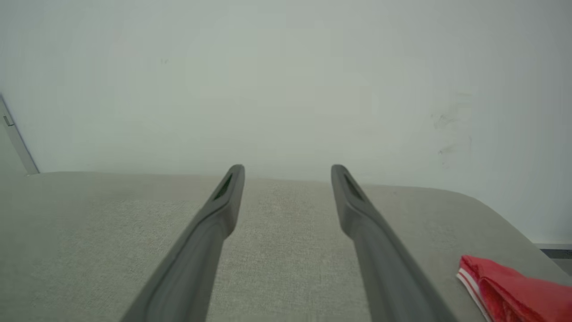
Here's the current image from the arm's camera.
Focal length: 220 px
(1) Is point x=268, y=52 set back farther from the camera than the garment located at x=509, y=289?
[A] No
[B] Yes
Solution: B
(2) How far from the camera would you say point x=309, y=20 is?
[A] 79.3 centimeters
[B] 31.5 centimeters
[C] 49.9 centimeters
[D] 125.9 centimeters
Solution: C
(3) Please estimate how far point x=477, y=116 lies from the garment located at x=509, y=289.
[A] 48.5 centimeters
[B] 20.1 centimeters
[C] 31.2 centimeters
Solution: A
